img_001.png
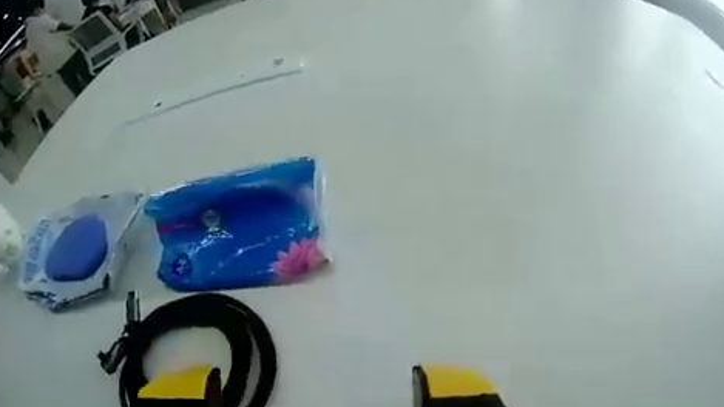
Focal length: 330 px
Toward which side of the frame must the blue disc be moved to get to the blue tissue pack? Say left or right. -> right
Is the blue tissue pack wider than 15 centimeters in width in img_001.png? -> nope
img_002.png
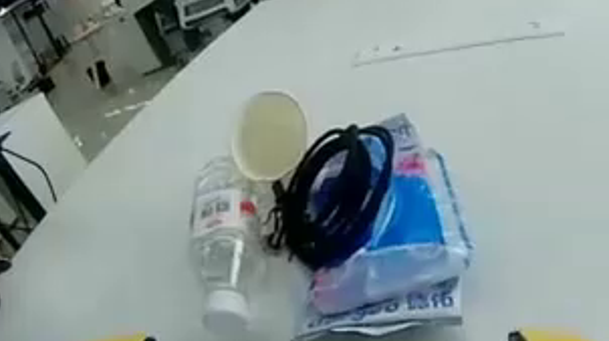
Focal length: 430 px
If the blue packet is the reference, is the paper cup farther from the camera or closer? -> farther
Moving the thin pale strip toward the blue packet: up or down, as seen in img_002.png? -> down
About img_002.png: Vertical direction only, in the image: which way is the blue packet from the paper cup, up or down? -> down
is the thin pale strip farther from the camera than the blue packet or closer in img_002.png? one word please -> farther
